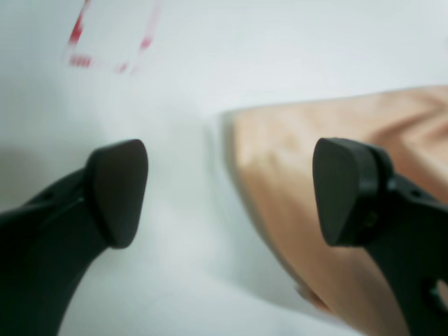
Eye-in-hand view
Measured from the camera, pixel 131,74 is 0.296m away.
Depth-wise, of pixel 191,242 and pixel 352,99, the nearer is pixel 191,242.
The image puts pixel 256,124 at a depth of 0.262m.
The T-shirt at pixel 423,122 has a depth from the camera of 0.246m.
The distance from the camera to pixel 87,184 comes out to 0.076m.
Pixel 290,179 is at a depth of 0.235m.
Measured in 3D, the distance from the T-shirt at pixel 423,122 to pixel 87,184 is 0.301m.
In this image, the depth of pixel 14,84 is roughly 0.300m.
